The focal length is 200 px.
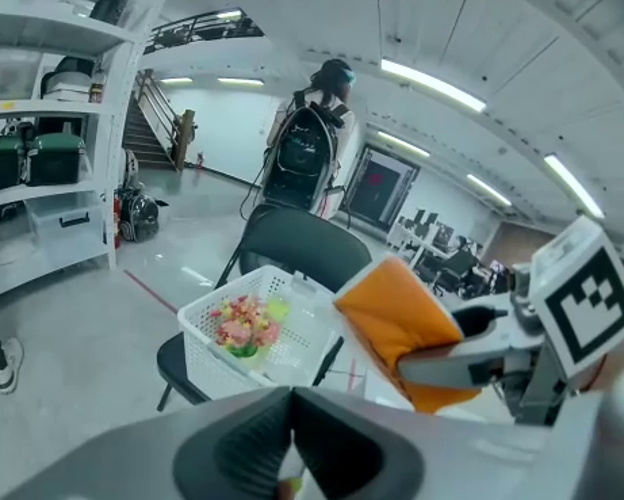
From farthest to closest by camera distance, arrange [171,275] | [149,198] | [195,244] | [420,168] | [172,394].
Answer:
[420,168], [195,244], [149,198], [171,275], [172,394]

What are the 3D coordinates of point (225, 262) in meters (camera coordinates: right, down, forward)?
(-0.747, 0.091, 1.673)

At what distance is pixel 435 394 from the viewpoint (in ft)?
0.476

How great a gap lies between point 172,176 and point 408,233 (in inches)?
184.79

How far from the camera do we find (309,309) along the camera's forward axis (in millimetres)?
570

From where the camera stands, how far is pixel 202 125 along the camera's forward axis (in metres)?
4.452

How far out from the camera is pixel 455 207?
5.294 metres

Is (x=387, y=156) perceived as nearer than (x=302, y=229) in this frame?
No

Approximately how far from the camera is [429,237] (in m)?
3.170

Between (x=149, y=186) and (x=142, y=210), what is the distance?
5.413 feet

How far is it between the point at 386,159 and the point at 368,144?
0.646m

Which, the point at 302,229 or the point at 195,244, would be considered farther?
the point at 195,244

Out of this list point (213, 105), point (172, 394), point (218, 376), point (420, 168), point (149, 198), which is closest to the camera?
point (218, 376)

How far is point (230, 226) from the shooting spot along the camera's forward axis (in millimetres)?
2425

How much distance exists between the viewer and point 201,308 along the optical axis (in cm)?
33.6

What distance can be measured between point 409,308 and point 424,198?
6.289 metres

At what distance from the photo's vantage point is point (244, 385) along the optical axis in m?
0.267

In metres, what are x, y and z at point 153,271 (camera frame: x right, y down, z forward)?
(-1.108, 0.115, 1.188)

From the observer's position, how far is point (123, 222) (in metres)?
1.285

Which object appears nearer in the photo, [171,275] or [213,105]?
[171,275]

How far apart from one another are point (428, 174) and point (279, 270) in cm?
612.1

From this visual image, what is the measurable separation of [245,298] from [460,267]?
9.930 ft

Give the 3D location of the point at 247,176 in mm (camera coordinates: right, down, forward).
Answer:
(-1477, -1750, 4615)
